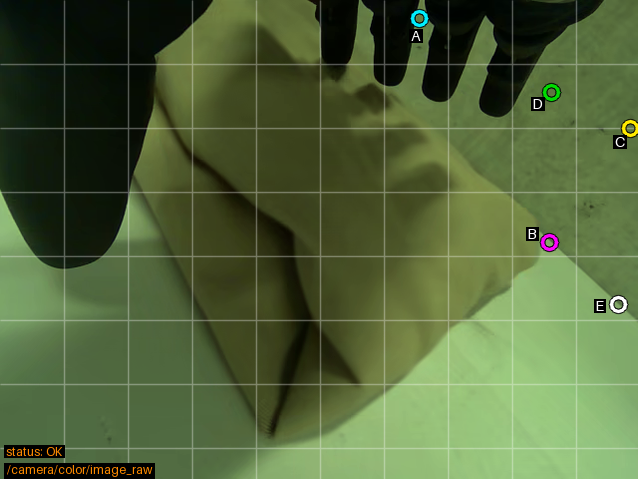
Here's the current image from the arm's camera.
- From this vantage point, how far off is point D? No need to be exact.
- roughly 63 centimeters
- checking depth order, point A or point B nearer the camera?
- point B
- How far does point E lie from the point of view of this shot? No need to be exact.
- roughly 58 centimeters
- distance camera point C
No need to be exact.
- roughly 57 centimeters
